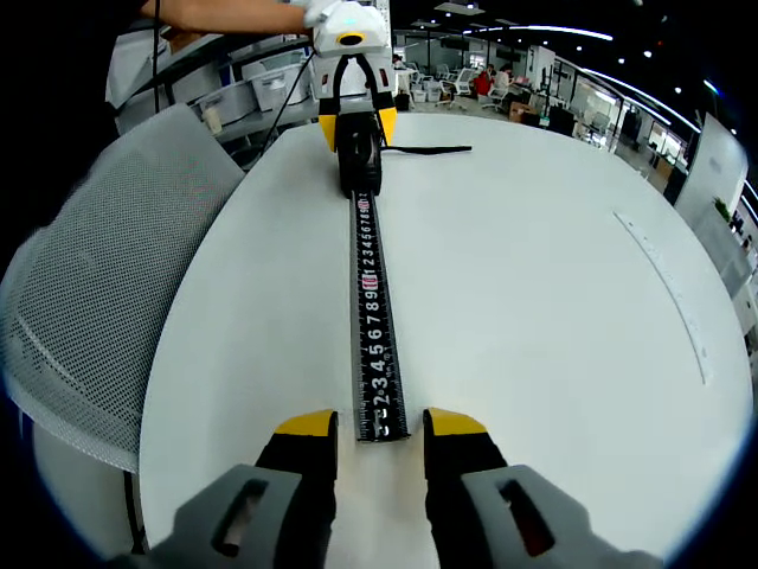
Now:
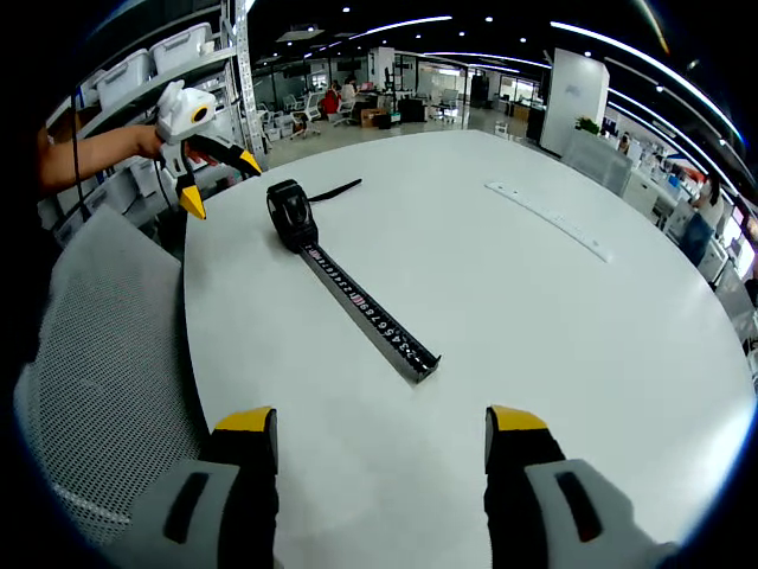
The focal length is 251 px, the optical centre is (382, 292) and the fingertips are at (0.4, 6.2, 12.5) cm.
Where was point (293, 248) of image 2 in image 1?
[346, 190]
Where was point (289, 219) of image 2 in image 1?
[348, 154]
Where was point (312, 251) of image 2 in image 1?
[362, 201]
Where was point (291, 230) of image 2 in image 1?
[355, 169]
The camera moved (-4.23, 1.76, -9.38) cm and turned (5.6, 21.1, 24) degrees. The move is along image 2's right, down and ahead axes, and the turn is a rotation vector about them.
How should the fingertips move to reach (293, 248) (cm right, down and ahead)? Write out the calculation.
Same point in image 1: (346, 190)
Lens distortion: small
With the camera's turn undone = (346, 190) rotated by (-5.6, -21.1, -24) degrees = (206, 250)
Disparity in x = 206 − 293 = -87 px
Pixels from centre = 206 − 382 = -176 px
Depth = (focal length × move right − pixels from centre × move ahead) ÷ disparity = (251 × (-4.23) − (-176) × (-9.38)) ÷ (-87) = (-1061.73 − 1650.88) ÷ (-87) = -2712.61 ÷ (-87) = 31.2 cm
Right of the camera ≈ -11.8 cm
Down from the camera ≈ -5.8 cm
From the fingertips = (right, down, depth) − fingertips = (-11.8, -5.8, 31.2) − (0.4, 6.2, 12.5) = (-12.2, -12.0, 18.7) cm
Is that point where the fingertips would close? no
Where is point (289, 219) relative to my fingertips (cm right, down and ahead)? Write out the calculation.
Same point in image 1: (348, 154)
Lens distortion: significant, but it mostly cancels in the depth
With the camera's turn undone = (348, 154) rotated by (-5.6, -21.1, -24) degrees = (192, 213)
Disparity in x = 192 − 289 = -97 px
Pixels from centre = 192 − 382 = -190 px
Depth = (focal length × move right − pixels from centre × move ahead) ÷ disparity = (251 × (-4.23) − (-190) × (-9.38)) ÷ (-97) = (-1061.73 − 1782.2) ÷ (-97) = -2843.93 ÷ (-97) = 29.3 cm
Right of the camera ≈ -11.8 cm
Down from the camera ≈ -9.2 cm
From the fingertips = (right, down, depth) − fingertips = (-11.8, -9.2, 29.3) − (0.4, 6.2, 12.5) = (-12.2, -15.4, 16.8) cm
Is that point where the fingertips would close? no
